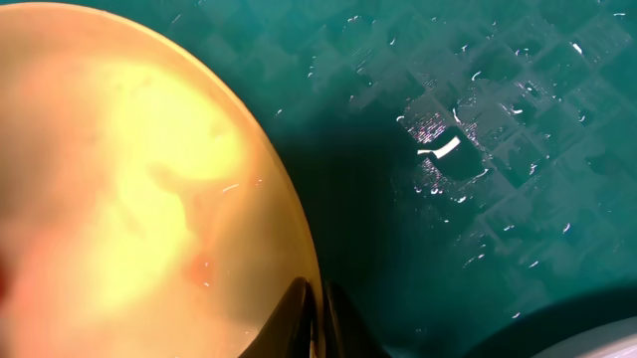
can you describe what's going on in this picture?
a big round cream and orange object with a smooth curved edge fills the left side, with dark gripper tips by its rim at the bottom. the rest is mostly a wet, shiny teal surface with a diamond-like pattern and droplets. part of a whitish curved rim shows in the bottom right corner.
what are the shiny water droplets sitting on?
the teal patterned surface
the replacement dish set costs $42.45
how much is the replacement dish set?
$42.45
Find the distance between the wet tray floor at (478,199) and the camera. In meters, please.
The depth is 0.096 meters.
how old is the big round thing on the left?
can't tell from the photo
